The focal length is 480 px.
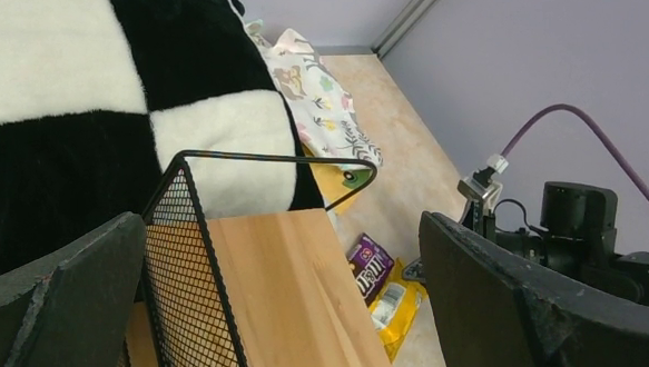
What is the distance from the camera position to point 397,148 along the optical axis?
80.9cm

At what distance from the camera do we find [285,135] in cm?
43.5

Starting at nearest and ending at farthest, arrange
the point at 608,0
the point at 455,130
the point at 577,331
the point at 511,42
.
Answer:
the point at 577,331, the point at 608,0, the point at 511,42, the point at 455,130

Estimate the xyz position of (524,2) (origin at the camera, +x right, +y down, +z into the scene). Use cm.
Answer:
(32.7, -29.8, 80.6)

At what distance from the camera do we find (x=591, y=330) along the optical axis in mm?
72

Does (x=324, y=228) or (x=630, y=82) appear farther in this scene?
(x=630, y=82)

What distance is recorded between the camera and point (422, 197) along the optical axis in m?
0.77

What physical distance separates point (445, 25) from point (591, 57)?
0.25 m

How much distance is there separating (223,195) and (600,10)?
664mm

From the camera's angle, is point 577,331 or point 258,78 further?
point 258,78

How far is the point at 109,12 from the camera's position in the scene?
0.33m

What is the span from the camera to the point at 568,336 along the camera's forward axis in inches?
3.04

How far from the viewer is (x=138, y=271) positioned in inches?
5.50

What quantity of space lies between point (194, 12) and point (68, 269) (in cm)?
34.8

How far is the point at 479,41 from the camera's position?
867 millimetres

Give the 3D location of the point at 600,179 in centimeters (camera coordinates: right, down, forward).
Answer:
(43.0, -0.7, 79.0)

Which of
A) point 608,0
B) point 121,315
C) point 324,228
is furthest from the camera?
point 608,0

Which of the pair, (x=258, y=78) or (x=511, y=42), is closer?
(x=258, y=78)

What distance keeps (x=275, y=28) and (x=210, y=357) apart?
0.61 m

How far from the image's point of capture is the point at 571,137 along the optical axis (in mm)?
805

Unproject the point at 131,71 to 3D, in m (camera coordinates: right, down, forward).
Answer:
(-0.136, -0.079, 0.325)

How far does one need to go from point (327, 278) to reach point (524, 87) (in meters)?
0.63

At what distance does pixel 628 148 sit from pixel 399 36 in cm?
43.7
